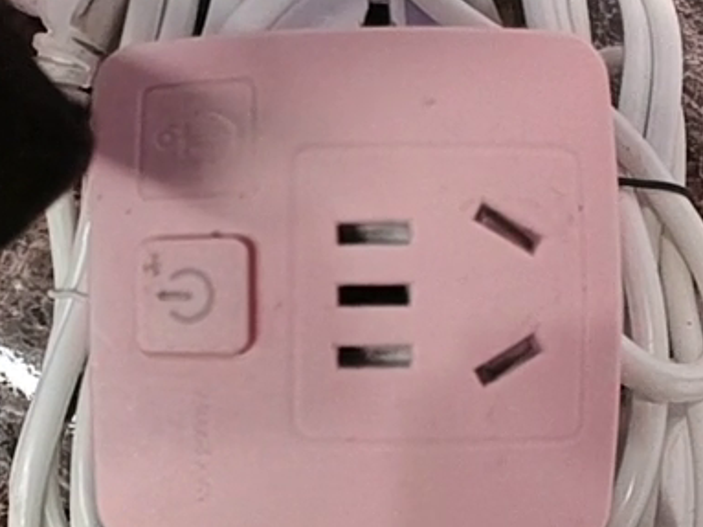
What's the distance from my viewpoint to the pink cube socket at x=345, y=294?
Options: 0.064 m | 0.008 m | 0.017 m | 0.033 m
0.064 m
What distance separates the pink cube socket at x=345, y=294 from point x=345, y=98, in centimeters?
2.1 cm
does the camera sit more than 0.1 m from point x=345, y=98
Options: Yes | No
No
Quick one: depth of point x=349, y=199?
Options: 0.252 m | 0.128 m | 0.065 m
0.065 m
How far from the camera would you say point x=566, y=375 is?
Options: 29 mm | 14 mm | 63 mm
63 mm
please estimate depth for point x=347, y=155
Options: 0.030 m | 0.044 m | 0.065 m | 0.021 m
0.065 m
